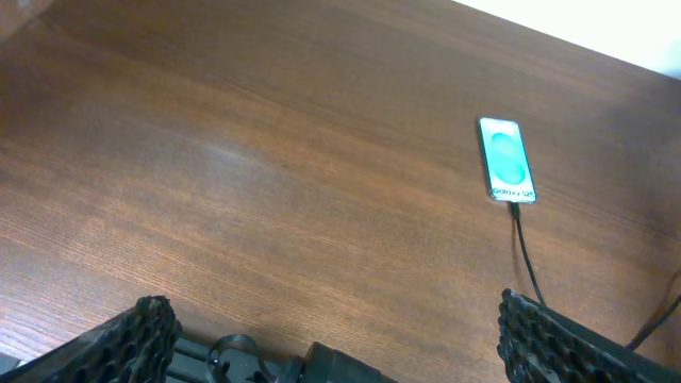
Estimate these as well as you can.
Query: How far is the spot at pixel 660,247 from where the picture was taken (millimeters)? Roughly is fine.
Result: 510 millimeters, roughly.
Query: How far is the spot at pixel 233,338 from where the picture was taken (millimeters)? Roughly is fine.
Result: 338 millimeters, roughly.
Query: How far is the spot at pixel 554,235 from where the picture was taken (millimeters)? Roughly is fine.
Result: 487 millimeters, roughly.
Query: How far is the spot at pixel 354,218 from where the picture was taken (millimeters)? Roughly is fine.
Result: 445 millimeters, roughly.
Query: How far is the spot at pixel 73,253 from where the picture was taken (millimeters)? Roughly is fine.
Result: 368 millimeters, roughly.
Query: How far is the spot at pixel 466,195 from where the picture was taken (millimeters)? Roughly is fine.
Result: 492 millimeters, roughly.
